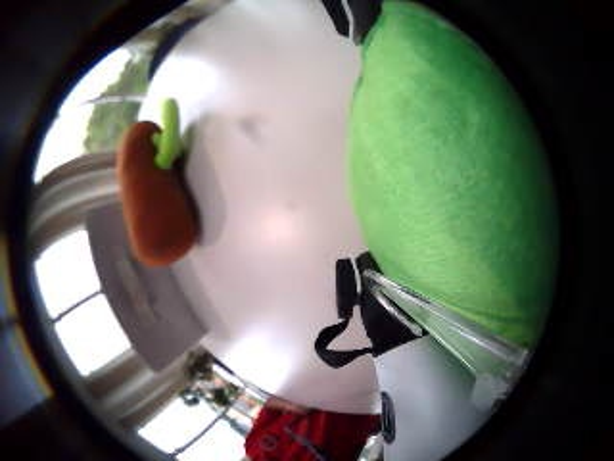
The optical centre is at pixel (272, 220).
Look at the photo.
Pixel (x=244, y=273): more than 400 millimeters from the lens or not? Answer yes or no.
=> No
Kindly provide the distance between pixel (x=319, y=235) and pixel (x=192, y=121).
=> 177 millimeters
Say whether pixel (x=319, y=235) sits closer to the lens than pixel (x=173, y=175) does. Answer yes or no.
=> Yes
